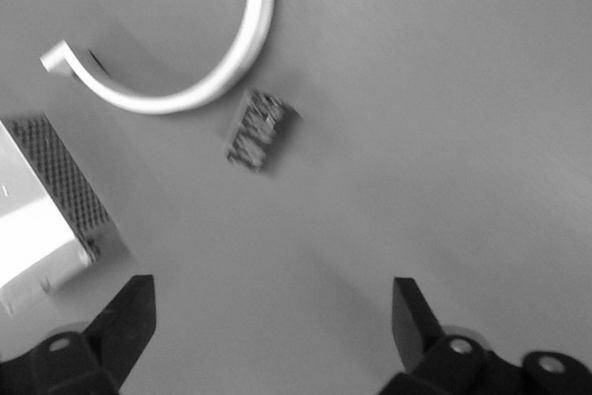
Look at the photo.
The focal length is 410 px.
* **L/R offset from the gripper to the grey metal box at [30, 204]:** 18.5 centimeters to the left
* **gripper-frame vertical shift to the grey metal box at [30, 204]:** 0.6 centimeters up
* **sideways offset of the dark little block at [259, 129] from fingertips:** 1.5 centimeters to the left
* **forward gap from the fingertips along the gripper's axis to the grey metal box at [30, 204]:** 13.4 centimeters
